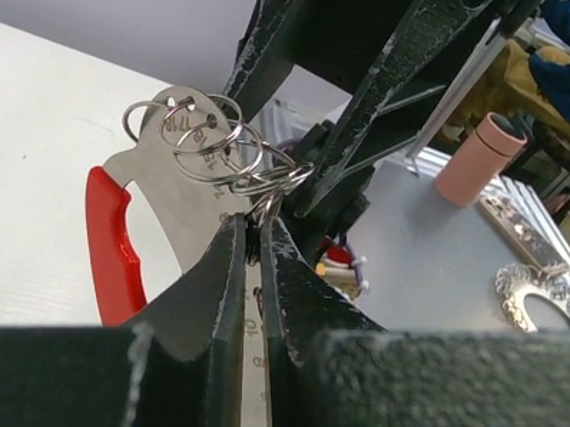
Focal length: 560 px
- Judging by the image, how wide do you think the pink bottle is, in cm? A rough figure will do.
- About 6 cm.
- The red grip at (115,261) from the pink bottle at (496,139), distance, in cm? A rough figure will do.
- About 69 cm.
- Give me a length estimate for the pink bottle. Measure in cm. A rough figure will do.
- About 14 cm.
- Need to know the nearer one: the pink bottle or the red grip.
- The red grip.
